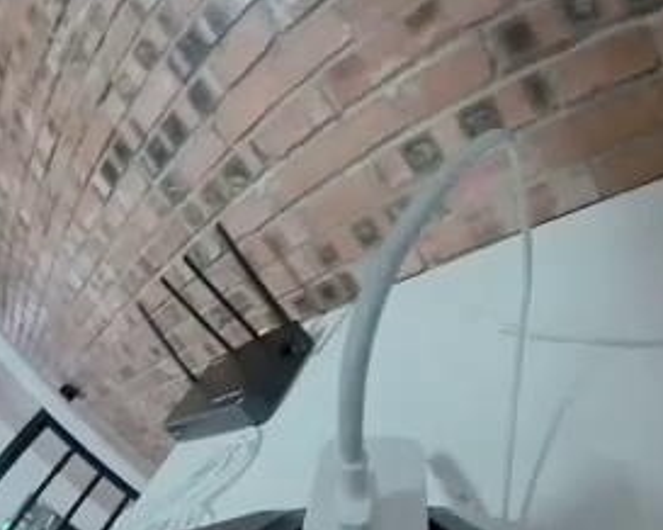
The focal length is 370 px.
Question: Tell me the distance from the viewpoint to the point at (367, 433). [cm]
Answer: 28.9 cm

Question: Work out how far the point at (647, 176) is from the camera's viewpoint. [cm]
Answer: 32.7 cm

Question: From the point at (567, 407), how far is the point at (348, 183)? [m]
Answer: 0.388 m

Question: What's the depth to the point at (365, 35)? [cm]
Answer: 39.6 cm

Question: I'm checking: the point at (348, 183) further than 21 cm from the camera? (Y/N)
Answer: Y

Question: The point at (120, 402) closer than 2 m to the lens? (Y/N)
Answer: Y

